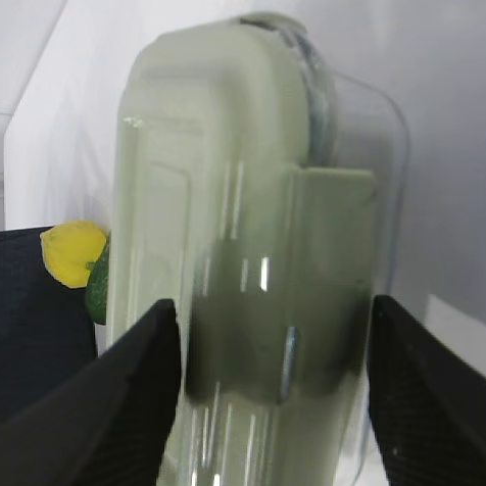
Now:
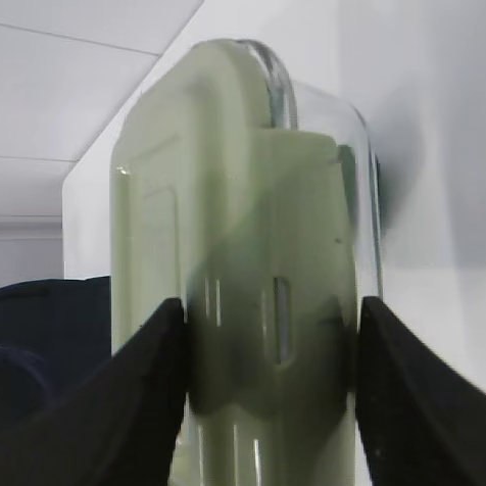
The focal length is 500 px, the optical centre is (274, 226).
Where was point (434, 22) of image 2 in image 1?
out of view
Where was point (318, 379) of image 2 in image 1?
moved
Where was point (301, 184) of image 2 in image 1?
moved
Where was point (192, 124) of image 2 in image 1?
moved
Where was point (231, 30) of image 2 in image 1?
out of view
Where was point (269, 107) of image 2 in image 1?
moved
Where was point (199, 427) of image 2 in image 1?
moved
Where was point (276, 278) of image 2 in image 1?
moved
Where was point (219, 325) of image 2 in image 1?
moved
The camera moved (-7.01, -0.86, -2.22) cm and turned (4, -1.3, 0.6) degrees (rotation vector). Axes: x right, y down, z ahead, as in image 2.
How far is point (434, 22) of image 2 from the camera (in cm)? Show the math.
Match in image 1: out of view, so can't triangulate
Estimated depth ≈ 23.1 cm
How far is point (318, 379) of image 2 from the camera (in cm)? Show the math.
Match in image 1: it moved, so can't triangulate
Estimated depth ≈ 10.4 cm
